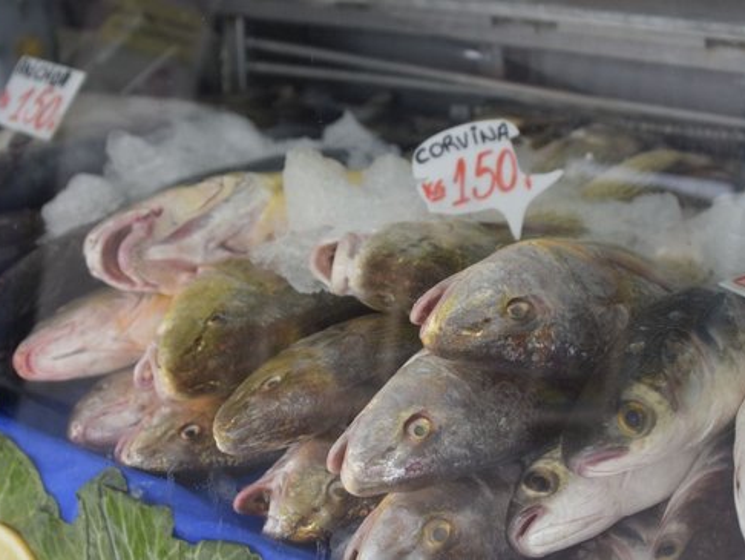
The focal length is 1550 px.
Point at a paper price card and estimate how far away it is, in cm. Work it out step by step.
Pixel: (477, 172)
Edges: (413, 155), (548, 187)
Size in the image = sqrt((548 - 413)^2 + (187 - 155)^2) = 139 px
True size: about 9.2 cm
Depth = focal length * true size / size in the image = 1550 * 9.2 / 139 = 102.6 cm
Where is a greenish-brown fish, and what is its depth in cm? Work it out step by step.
Pixel: (411, 258)
Edges: (316, 276), (577, 227)
Size in the image = sqrt((577 - 316)^2 + (276 - 227)^2) = 266 px
True size: about 16.8 cm
Depth = focal length * true size / size in the image = 1550 * 16.8 / 266 = 97.9 cm
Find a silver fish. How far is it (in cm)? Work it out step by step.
Pixel: (445, 425)
Edges: (328, 456), (574, 388)
Size in the image = sqrt((574 - 328)^2 + (456 - 388)^2) = 255 px
True size: about 14.7 cm
Depth = focal length * true size / size in the image = 1550 * 14.7 / 255 = 89.4 cm
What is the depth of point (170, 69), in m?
1.508
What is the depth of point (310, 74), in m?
1.449
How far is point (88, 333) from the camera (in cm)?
112.1
